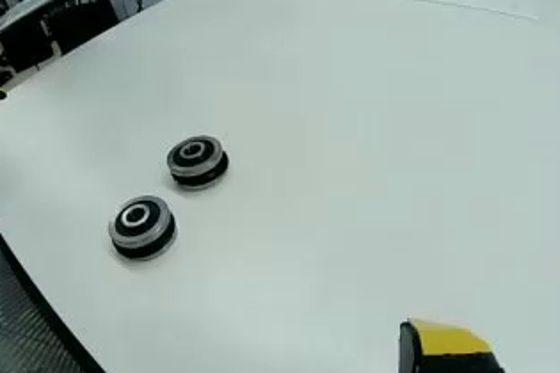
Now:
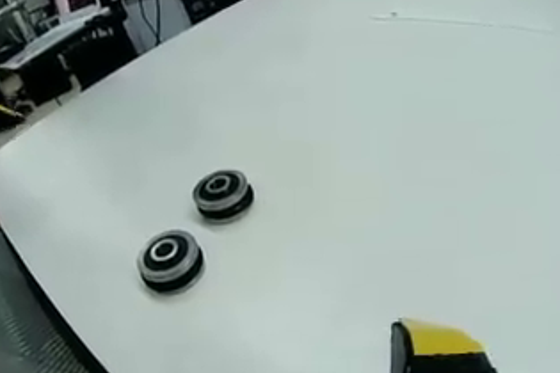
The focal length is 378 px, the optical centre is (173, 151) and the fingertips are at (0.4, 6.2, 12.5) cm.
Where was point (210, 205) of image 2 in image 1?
[184, 171]
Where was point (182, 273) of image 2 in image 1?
[153, 239]
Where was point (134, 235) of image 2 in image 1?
[106, 200]
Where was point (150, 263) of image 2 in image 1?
[121, 229]
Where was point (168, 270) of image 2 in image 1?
[139, 236]
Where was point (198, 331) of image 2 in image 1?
[170, 301]
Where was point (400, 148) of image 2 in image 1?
[382, 124]
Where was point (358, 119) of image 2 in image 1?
[339, 93]
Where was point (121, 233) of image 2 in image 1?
[95, 197]
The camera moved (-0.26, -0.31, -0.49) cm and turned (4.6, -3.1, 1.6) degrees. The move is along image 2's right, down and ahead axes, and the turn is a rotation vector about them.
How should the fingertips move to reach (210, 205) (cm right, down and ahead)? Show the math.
Match in image 1: (184, 171)
Lens distortion: small
Without the rotation = (184, 171) rotated by (-4.6, 3.1, -1.6) degrees = (206, 201)
Shift in x = 206 − 210 = -4 px, too small to triangulate
Depth ≈ 26.5 cm
Right of the camera = (x − centre x) × depth / focal length = (210 − 173) × 26.5 / 378 = 2.6 cm
Down from the camera = (y − centre y) × depth / focal length = (205 − 151) × 26.5 / 378 = 3.8 cm
From the fingertips = (right, down, depth) − fingertips = (2.6, 3.8, 26.5) − (0.4, 6.2, 12.5) = (2.2, -2.4, 14.0) cm
Between the fingers? no
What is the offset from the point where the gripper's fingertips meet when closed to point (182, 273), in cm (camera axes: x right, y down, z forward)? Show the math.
Match in image 1: (153, 239)
Lens distortion: small
Without the rotation = (153, 239) rotated by (-4.6, 3.1, -1.6) degrees = (176, 272)
Shift in x = 176 − 182 = -6 px, too small to triangulate
Depth ≈ 22.3 cm
Right of the camera ≈ 0.6 cm
Down from the camera ≈ 7.5 cm
From the fingertips = (right, down, depth) − fingertips = (0.6, 7.5, 22.3) − (0.4, 6.2, 12.5) = (0.2, 1.3, 9.8) cm
Between the fingers? no
